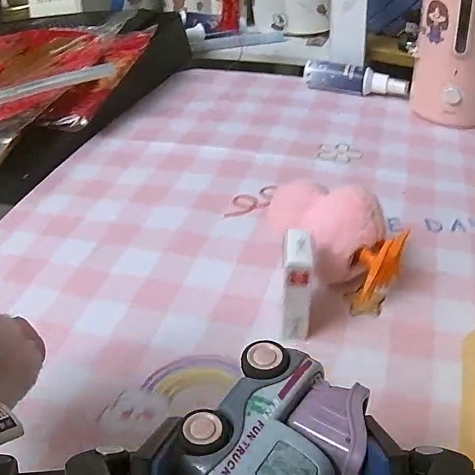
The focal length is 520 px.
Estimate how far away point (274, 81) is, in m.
0.588
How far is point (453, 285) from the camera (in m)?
0.328
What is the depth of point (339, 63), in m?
0.550
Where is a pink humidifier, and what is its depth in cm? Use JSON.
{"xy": [455, 47], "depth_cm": 43.9}
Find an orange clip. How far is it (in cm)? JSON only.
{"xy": [378, 267], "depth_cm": 29.2}
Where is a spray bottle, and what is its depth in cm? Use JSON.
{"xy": [354, 77], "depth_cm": 54.0}
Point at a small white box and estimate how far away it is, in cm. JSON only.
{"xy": [297, 285], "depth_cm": 26.8}
